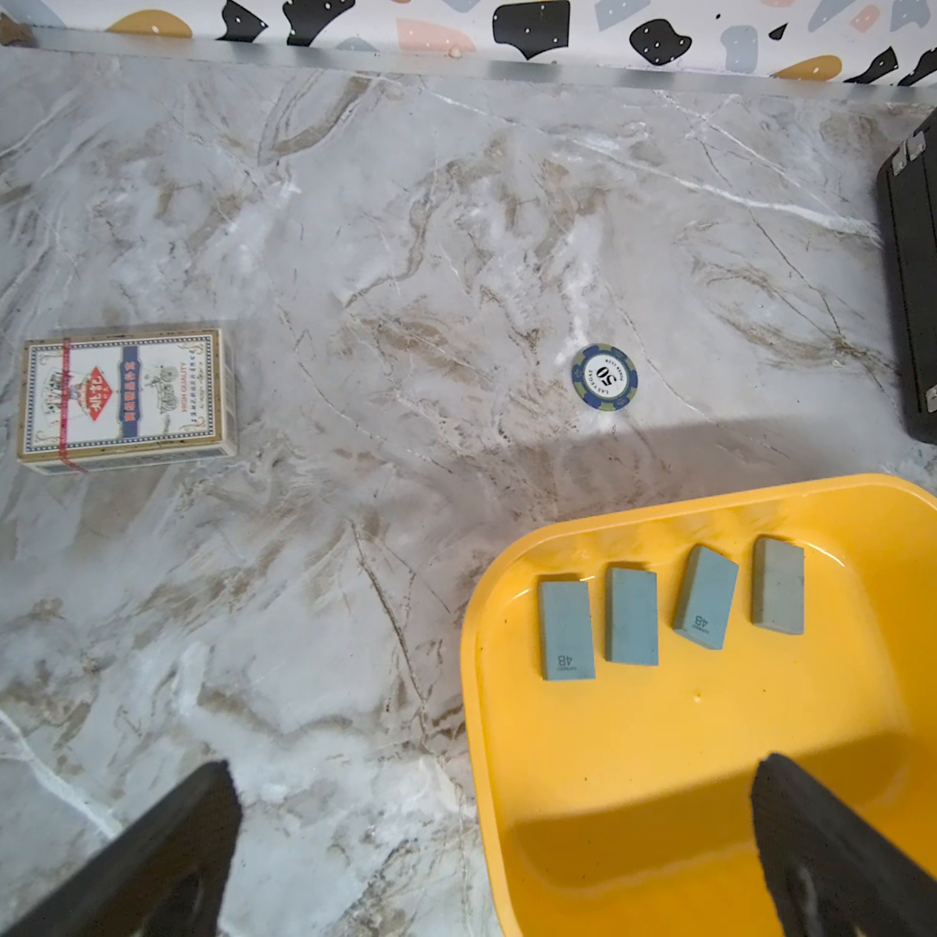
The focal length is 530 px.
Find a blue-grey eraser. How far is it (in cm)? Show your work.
Position in the image: (703, 613)
Opposite edges: (696, 642), (717, 553)
Size in pixels = sqrt((717 - 696)^2 + (642 - 553)^2) = 91 px
Real size ≈ 4.5 cm
Distance from the camera = focal length * real size / size in pixels = 530 * 4.5 / 91 = 26.2 cm
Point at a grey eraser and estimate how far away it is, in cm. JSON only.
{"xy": [777, 557], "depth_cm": 28.2}
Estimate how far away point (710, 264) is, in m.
0.345
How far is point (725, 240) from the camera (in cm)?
35.2
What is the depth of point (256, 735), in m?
0.239
